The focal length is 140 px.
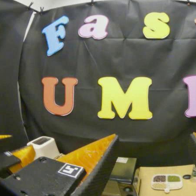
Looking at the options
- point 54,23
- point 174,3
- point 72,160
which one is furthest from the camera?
point 54,23

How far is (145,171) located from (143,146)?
0.645 feet

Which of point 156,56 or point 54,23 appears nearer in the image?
point 156,56

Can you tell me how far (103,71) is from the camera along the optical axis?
3.118ft

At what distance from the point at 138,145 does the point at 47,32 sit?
124.9cm

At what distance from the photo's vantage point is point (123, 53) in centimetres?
91.2

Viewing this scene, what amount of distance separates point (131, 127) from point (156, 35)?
739 mm

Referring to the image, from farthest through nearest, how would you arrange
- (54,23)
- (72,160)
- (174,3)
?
(54,23) > (174,3) > (72,160)

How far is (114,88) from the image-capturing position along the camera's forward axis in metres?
0.928

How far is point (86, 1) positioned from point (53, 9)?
14.33 inches

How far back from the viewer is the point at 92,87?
3.171 feet

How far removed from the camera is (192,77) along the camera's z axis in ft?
2.403

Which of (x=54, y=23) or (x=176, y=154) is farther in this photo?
(x=54, y=23)

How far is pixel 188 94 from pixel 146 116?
325 millimetres

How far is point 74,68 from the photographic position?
1005 millimetres

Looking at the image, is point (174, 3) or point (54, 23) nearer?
point (174, 3)

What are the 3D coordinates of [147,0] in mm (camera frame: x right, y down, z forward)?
(316, -894, 826)

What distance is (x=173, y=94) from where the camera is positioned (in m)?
0.794

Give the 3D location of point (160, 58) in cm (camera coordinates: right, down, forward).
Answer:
(40.9, -30.0, 82.5)

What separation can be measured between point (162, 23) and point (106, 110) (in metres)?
0.813

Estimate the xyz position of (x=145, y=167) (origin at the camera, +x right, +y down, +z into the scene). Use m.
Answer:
(0.250, 0.527, 0.782)

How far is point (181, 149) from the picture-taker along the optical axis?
0.762 meters

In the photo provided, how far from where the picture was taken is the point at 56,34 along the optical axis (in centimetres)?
105.2
